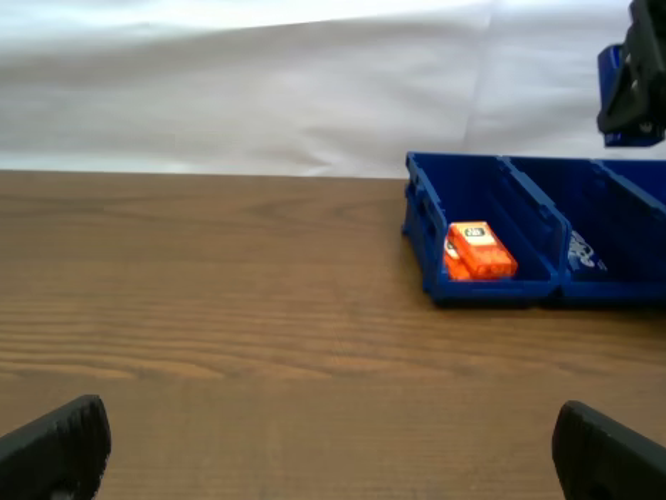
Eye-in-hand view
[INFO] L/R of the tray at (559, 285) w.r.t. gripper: Right.
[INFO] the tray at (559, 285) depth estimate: 0.36 m.
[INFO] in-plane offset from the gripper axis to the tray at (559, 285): 0.17 m to the right / 0.11 m down.
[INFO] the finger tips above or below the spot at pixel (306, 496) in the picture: Above.
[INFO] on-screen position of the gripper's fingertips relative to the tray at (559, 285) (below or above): Below.
